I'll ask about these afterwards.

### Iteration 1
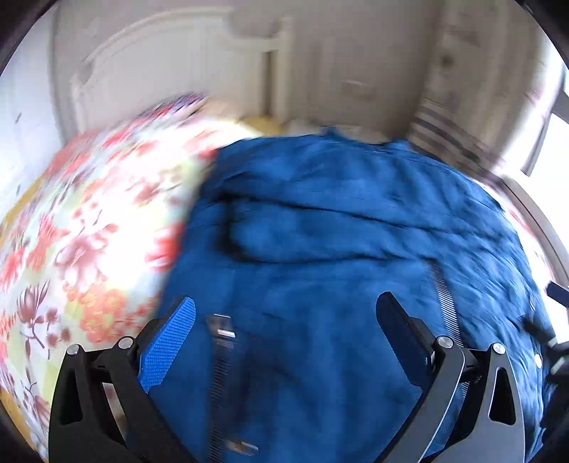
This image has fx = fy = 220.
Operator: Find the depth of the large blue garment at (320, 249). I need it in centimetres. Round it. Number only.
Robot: 18

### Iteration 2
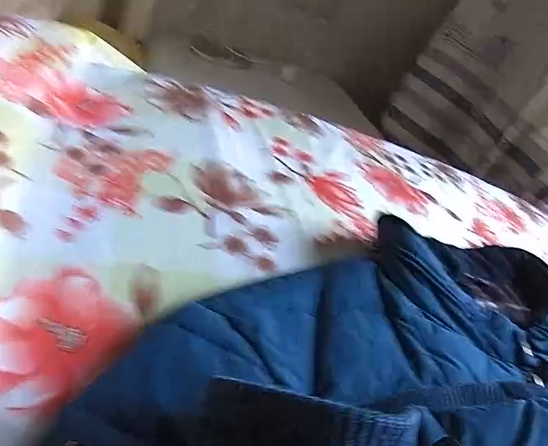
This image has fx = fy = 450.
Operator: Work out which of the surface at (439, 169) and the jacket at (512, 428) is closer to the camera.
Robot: jacket at (512, 428)
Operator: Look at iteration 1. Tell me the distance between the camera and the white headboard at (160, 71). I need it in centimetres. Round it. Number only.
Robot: 75
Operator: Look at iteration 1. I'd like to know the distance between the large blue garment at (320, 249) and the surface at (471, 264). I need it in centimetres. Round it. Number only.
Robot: 18
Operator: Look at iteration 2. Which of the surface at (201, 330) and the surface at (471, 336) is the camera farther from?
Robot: surface at (471, 336)
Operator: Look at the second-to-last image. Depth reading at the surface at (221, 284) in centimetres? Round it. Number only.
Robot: 17
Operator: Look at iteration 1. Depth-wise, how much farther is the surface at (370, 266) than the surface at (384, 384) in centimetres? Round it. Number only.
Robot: 7
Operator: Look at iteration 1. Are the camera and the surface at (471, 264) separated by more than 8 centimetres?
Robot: Yes
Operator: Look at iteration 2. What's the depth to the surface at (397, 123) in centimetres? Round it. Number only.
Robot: 102
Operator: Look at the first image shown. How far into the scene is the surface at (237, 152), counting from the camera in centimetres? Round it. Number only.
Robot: 28
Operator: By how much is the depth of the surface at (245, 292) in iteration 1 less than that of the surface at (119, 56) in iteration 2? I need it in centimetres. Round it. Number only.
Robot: 25
